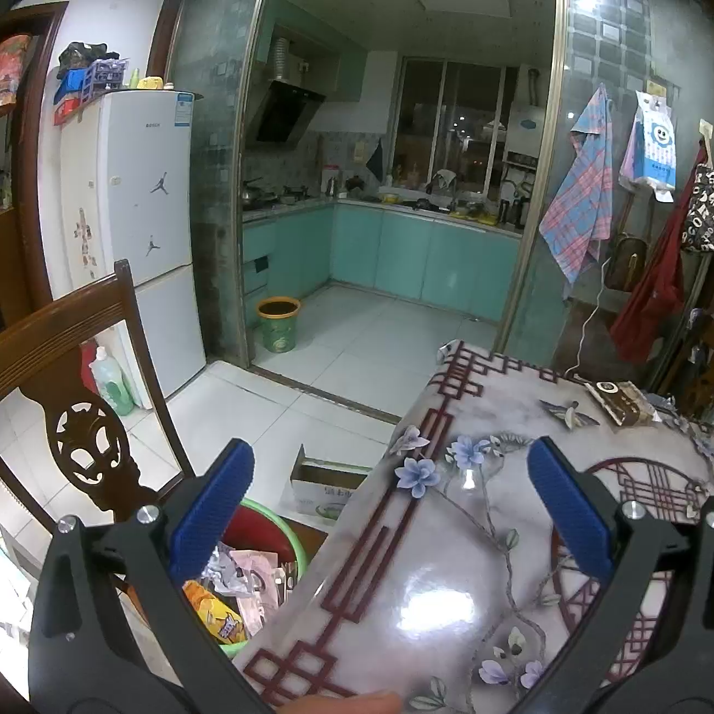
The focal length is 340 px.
Question: What's the actual width across the green bin near x=278, y=324, in centimeters? No need to be exact. Number only.
Answer: 22

Question: For the log: distance between the floral table near x=449, y=576 and the green basin near x=279, y=527, in centimeters? No need to be exact. Number only.
Answer: 23

